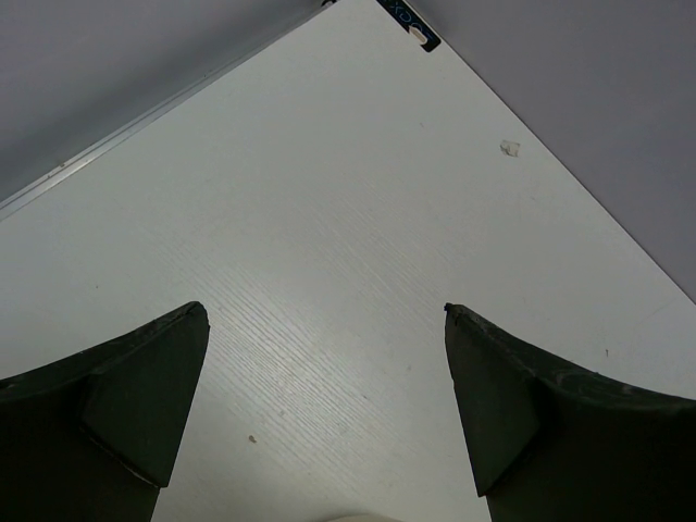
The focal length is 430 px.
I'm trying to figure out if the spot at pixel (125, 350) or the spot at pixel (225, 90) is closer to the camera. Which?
the spot at pixel (125, 350)

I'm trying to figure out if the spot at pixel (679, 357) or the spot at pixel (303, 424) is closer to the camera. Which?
the spot at pixel (303, 424)

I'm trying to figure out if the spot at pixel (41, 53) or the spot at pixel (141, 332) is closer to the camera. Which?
the spot at pixel (141, 332)

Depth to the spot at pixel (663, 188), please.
49.0 cm

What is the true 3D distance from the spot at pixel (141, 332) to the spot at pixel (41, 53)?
28.6 cm

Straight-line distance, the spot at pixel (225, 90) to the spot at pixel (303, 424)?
31.7 cm

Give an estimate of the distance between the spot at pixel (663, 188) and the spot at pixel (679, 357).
21.1 cm

